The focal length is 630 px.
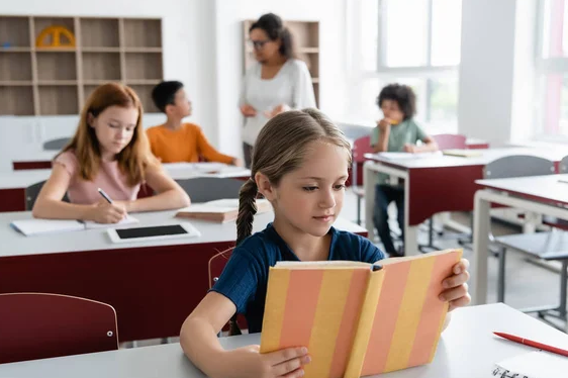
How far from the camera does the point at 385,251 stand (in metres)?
3.99

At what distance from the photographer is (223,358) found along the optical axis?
0.90 metres

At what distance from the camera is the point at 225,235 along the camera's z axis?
74.8 inches

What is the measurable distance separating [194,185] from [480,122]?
3054 mm

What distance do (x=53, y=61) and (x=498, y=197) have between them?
566 cm

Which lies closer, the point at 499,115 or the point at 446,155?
the point at 446,155

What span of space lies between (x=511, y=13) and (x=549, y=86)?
1.95 ft

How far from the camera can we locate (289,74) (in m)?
3.66

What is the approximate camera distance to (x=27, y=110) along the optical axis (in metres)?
6.86

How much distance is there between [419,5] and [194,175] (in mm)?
4018

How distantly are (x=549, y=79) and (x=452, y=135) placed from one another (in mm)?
898

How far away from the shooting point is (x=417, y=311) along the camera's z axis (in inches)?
36.8

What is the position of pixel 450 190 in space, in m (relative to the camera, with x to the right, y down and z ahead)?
(0.88, 0.01, 3.33)

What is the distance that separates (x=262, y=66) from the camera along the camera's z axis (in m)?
3.79

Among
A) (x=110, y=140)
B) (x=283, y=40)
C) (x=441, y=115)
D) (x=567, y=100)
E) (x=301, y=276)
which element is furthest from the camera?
(x=441, y=115)

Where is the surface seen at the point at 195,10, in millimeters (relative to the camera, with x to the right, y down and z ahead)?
(-1005, -2027, 7139)

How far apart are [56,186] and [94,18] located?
522 cm

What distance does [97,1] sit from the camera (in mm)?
6848

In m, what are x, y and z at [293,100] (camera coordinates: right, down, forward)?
(0.06, -0.52, 3.69)

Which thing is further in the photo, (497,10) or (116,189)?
(497,10)

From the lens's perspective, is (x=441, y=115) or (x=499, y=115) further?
(x=441, y=115)

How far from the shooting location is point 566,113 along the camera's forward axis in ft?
14.7

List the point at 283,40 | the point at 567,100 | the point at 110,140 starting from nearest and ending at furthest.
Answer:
1. the point at 110,140
2. the point at 283,40
3. the point at 567,100
